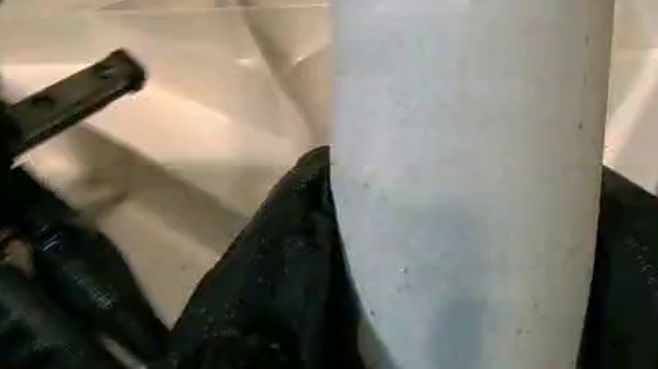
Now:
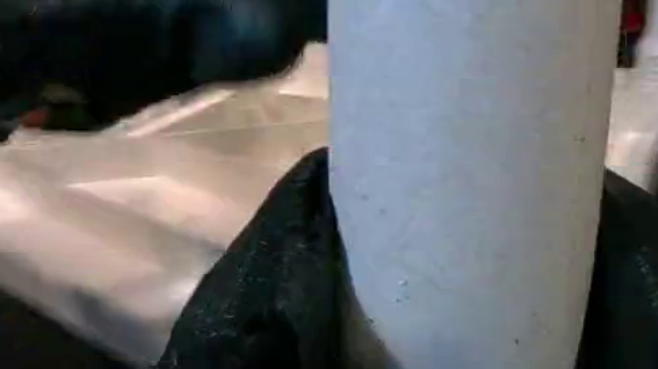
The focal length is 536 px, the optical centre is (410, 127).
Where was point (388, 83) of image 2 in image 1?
moved
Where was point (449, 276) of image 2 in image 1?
moved
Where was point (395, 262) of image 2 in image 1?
moved
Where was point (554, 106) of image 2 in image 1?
moved
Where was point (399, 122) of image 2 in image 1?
moved
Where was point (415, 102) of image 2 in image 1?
moved
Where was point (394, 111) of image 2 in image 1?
moved
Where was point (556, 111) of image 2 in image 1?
moved
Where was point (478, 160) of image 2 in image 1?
moved
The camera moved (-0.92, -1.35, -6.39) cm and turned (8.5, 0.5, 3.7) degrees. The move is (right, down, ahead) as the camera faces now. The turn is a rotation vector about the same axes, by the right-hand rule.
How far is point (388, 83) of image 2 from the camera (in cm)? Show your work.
Same point in image 1: it moved, so can't triangulate
Depth ≈ 6.8 cm
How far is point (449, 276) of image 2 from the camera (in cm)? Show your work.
Same point in image 1: it moved, so can't triangulate
Depth ≈ 7.1 cm
